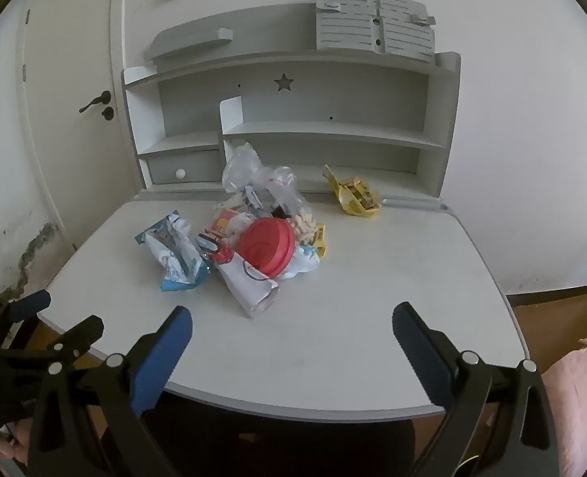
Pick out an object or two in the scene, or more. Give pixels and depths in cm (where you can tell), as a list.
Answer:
- blue-and-white wrapper (175, 254): 30.8 cm
- crumpled clear plastic bag (252, 174)
- yellow wrapper (352, 198): 40.5 cm
- white desk (372, 298): 28.9 cm
- red round lid (266, 246): 30.3 cm
- white carton (248, 290): 27.1 cm

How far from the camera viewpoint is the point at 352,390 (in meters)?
0.20

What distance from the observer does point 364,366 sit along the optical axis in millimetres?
218

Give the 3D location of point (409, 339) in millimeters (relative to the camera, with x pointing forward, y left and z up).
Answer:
(90, -49, -43)

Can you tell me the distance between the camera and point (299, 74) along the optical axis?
1.651ft

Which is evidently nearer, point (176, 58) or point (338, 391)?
point (338, 391)

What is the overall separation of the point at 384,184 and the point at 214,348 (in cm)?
48.9

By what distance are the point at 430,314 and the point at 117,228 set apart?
1.917ft

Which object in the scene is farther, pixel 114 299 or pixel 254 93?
pixel 254 93

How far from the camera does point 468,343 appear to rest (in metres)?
0.22

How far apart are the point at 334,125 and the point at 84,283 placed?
603 millimetres

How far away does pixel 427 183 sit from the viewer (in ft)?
1.76

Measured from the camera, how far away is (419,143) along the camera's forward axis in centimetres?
43.6

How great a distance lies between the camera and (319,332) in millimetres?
255

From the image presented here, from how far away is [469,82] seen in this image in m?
0.45

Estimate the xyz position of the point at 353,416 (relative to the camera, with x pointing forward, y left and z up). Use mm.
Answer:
(178, -55, -162)

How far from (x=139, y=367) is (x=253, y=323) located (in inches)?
8.37

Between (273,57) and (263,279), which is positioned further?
(273,57)
